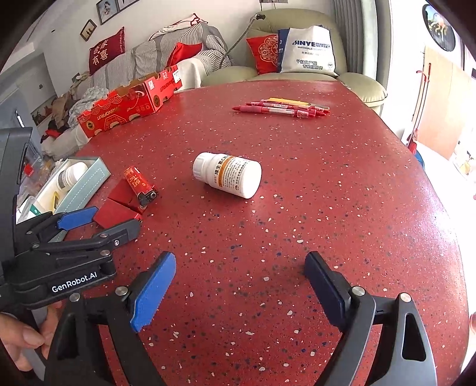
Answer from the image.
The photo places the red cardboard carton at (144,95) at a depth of 0.344 meters.
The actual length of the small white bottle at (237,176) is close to 0.063 meters.
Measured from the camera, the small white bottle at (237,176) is 0.144 meters away.
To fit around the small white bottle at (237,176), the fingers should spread 0.030 meters.
